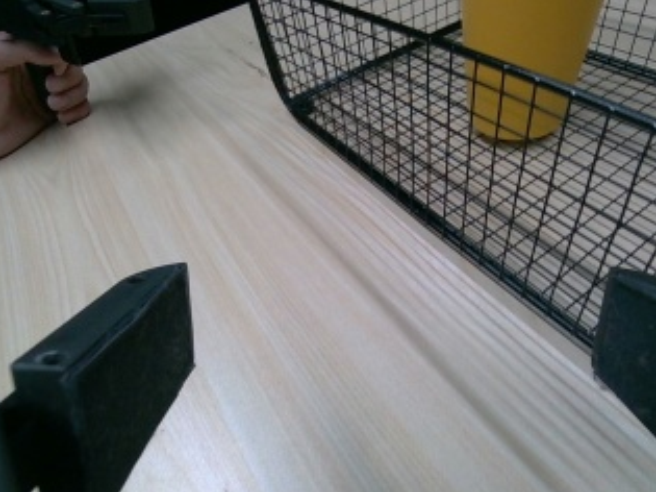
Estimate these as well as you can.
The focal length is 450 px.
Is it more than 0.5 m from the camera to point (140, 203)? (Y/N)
N

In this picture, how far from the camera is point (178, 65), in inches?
18.4 in

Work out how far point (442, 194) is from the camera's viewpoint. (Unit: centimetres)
26.2 cm

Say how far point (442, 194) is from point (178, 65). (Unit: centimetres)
33.7 cm

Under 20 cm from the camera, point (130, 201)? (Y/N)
N

